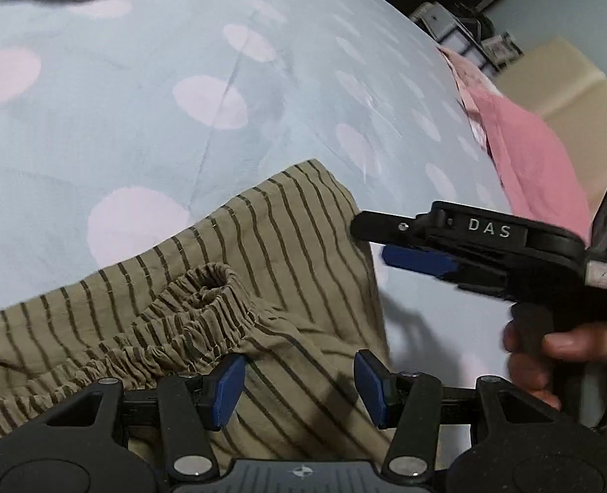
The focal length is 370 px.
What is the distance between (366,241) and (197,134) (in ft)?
0.489

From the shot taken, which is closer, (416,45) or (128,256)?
(128,256)

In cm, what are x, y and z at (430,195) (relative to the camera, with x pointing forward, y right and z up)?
(46.2, 16.7, 6.9)

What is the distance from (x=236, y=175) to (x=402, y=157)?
0.278 m

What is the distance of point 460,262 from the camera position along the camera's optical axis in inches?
7.86

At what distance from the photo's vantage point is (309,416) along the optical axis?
0.466ft

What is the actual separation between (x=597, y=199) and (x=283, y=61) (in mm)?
1063

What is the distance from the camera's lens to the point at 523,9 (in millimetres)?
1576

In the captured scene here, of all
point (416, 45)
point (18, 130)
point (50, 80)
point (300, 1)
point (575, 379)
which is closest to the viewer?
point (575, 379)

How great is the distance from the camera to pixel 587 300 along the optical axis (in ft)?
0.500

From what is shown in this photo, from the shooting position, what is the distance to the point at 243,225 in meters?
0.203

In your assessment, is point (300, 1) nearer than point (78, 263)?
No

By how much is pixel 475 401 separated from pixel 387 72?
675 mm

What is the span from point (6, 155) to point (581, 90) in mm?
1624

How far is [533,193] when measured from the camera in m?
0.726

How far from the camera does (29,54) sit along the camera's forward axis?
0.194 meters

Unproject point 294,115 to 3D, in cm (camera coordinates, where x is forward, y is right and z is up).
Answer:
(35.7, -0.9, 13.5)

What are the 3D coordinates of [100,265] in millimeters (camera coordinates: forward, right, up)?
(175, -109, -9)

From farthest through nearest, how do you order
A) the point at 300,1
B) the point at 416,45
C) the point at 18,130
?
1. the point at 416,45
2. the point at 300,1
3. the point at 18,130

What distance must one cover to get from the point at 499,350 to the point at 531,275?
0.923ft

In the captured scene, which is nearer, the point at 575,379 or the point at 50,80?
the point at 575,379

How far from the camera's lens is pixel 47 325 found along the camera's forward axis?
13.3 cm

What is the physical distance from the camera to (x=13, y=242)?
0.484 feet
